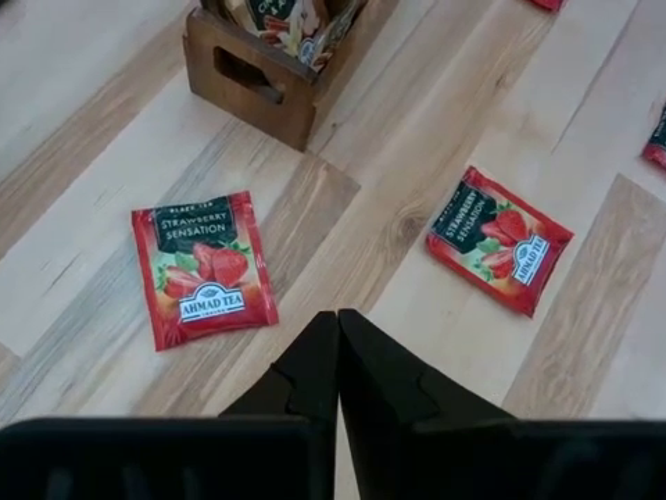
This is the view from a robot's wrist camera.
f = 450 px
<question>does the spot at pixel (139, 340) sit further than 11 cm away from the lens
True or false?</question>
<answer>True</answer>
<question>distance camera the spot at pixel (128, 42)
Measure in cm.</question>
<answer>~26.4 cm</answer>
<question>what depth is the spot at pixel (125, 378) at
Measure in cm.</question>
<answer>~21.6 cm</answer>
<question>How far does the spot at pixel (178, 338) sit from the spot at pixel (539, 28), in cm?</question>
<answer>~31.9 cm</answer>
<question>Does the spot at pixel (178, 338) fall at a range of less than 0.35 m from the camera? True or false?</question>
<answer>True</answer>
